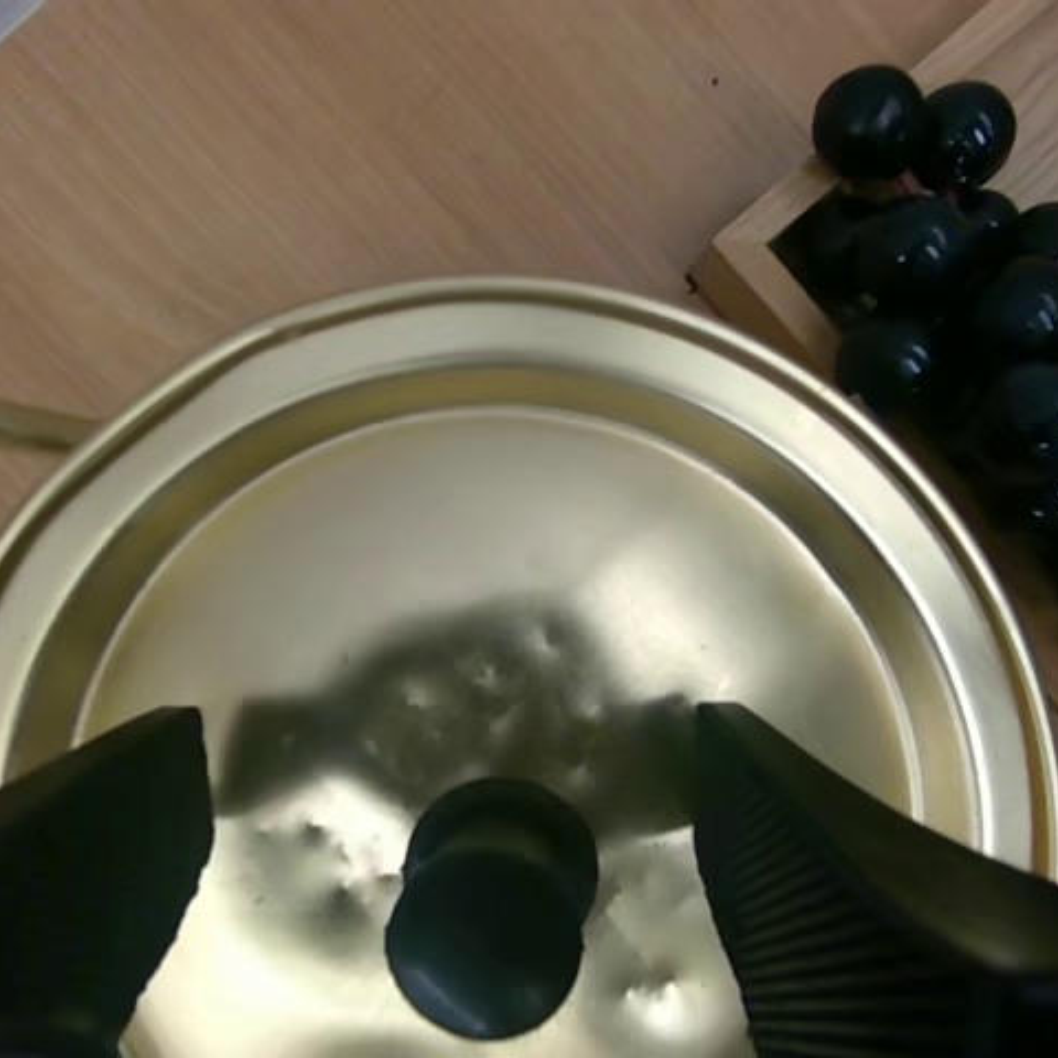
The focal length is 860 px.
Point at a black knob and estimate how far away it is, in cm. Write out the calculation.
Position in the image: (486, 904)
Opposite edges: (402, 884), (583, 932)
Span in the image = sqrt((583 - 402)^2 + (932 - 884)^2) = 187 px
Actual span: about 2.3 cm
Depth = focal length * actual span / span in the image = 860 * 2.3 / 187 = 10.6 cm
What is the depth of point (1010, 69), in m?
0.193
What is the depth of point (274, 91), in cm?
20.0
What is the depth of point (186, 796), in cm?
11.2
